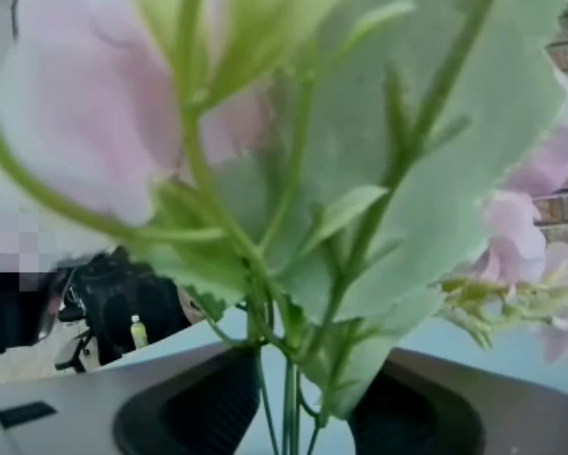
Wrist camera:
pixel 336,438 range from camera (centimetres) = 20.0
farther from viewpoint pixel 319,326 vs pixel 162,313 = pixel 162,313
pixel 375,303 z distance from camera (centimetres) = 7.4
pixel 164,293 distance to camera (centimetres) = 112.3
